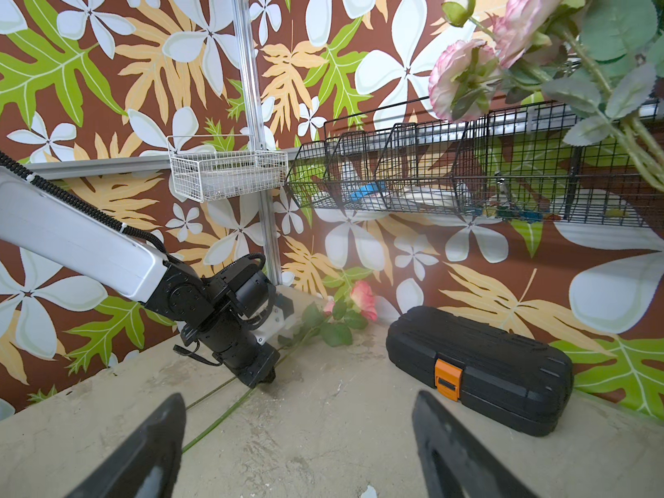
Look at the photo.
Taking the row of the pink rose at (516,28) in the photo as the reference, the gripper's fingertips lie below it.
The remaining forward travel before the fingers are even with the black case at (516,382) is 0.200 metres.
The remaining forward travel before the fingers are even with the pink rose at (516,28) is 0.190 metres.
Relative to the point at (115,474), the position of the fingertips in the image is higher.
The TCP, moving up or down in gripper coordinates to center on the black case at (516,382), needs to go 0.230 metres down.
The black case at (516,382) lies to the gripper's right.
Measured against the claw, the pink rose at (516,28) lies right.
